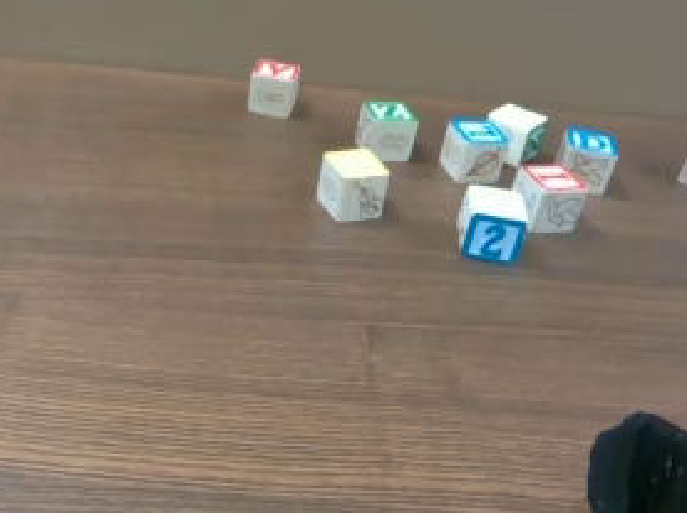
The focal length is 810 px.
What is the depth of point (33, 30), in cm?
61.1
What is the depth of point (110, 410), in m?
0.320
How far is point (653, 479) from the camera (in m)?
0.089
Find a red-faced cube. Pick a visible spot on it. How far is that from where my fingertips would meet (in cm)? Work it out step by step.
Where the fingertips would meet: pixel (218, 458), depth ~ 9.5 cm
Red-faced cube: pixel (551, 187), depth ~ 46.0 cm
Forward = object depth - fingertip depth = 46.0 - 9.5 = 36.5 cm
Right of the fingertips ~ 18.7 cm
Down from the fingertips ~ -2.6 cm
Total distance = sqrt(forward**2 + right**2 + down**2) = sqrt(36.5**2 + 18.7**2 + (-2.6)**2) = 41.1 cm
